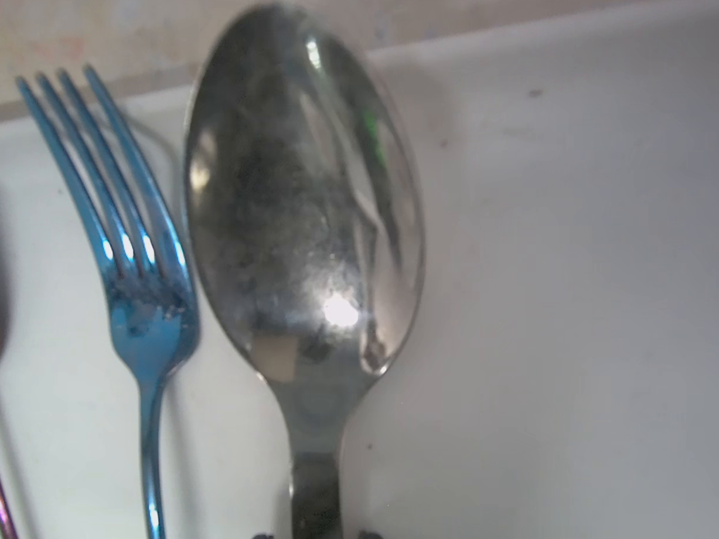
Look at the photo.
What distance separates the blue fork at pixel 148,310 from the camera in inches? About 3.1 inches.
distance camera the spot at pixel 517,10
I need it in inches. Maybe 2.8 inches.
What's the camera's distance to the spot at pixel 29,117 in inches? It's 3.2 inches away.
